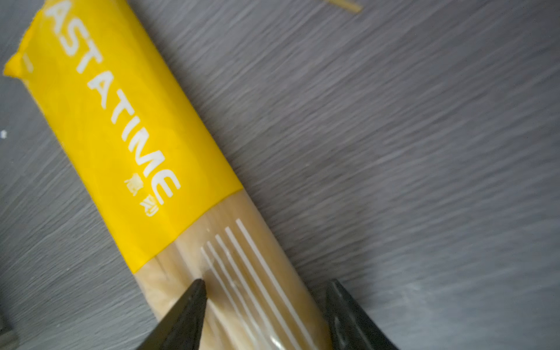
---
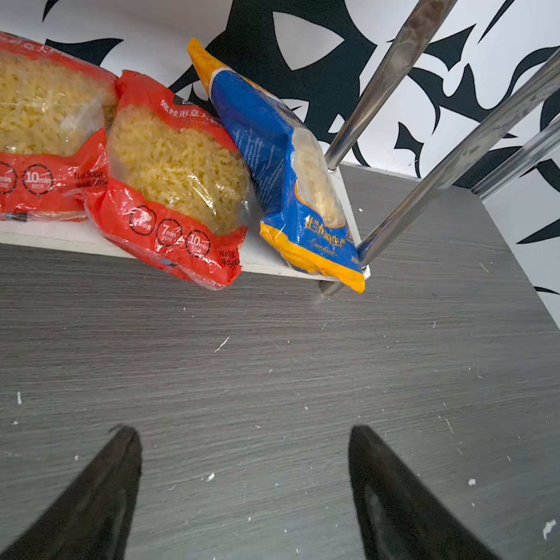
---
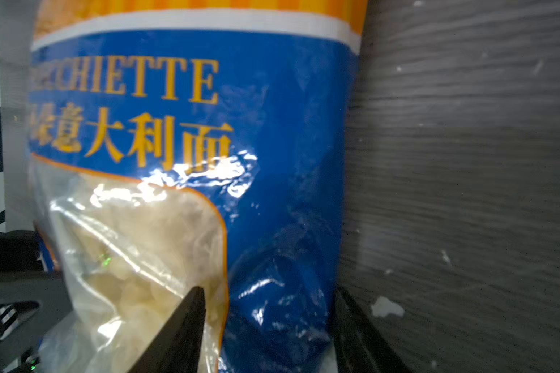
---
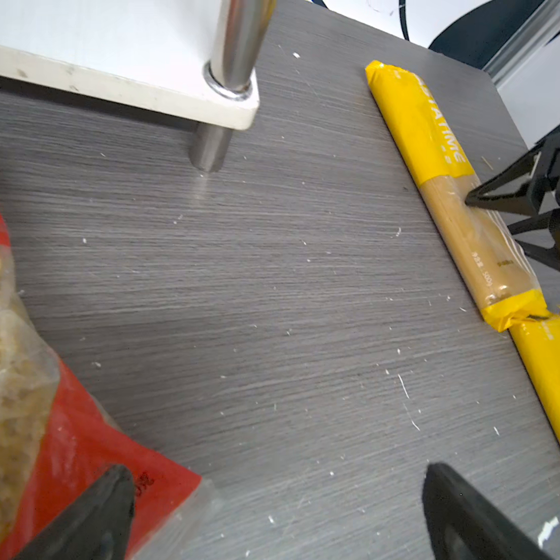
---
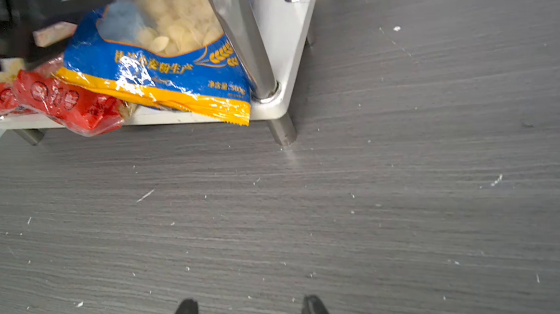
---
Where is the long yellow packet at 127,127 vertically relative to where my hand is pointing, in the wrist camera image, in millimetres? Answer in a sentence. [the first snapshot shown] Looking through the wrist camera, the vertical separation between the gripper's forward line and the long yellow packet at 127,127 is 65 mm up.
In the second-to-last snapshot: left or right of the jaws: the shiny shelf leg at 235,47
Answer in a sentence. Compared with the jaws, the shiny shelf leg at 235,47 is off to the left.
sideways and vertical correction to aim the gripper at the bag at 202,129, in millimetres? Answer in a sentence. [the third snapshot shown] For the TCP to aim directly at the bag at 202,129, the required in-plane correction is 21 mm left and 61 mm up.
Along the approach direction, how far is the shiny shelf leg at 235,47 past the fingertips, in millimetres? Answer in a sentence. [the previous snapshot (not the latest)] For the fingertips to be even with the shiny shelf leg at 235,47, the arm must advance 161 mm.
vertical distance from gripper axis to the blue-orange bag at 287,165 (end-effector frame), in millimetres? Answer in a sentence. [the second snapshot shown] Relative to where the jaws point in the wrist view, the blue-orange bag at 287,165 is 40 mm up.
